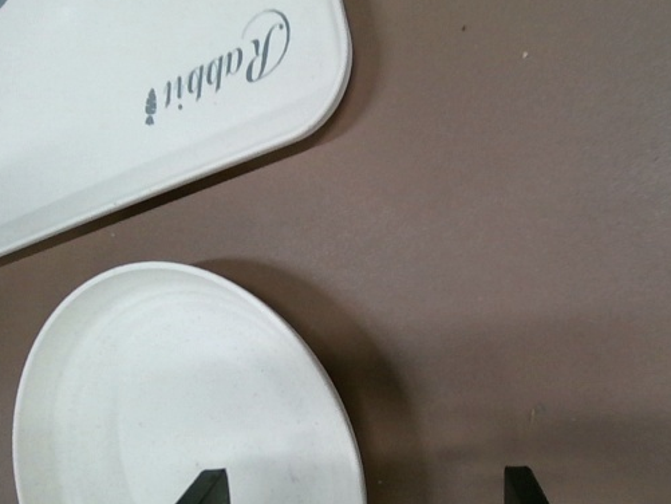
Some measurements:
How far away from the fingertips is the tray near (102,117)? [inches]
8.9
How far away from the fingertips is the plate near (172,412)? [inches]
5.3
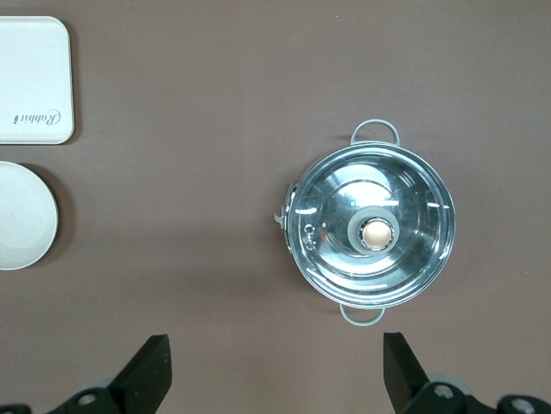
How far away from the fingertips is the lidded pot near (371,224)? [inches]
12.8
